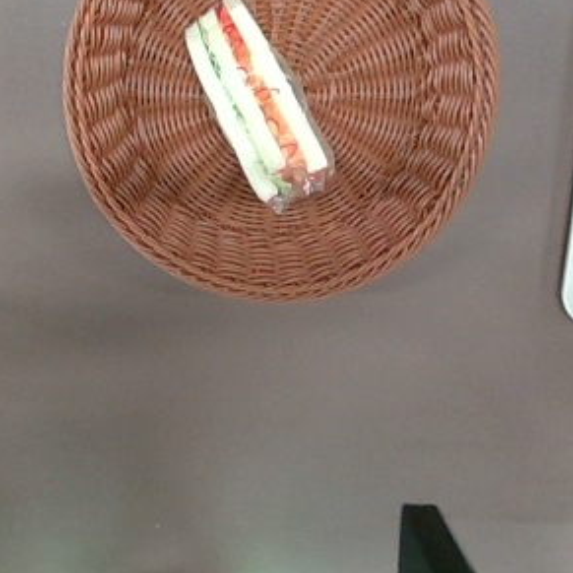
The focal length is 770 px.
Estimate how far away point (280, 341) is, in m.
0.638
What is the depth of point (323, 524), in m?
0.700
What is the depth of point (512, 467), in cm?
67.8
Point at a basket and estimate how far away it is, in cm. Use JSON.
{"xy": [390, 24], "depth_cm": 53.8}
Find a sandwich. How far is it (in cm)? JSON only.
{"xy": [256, 101], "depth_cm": 48.2}
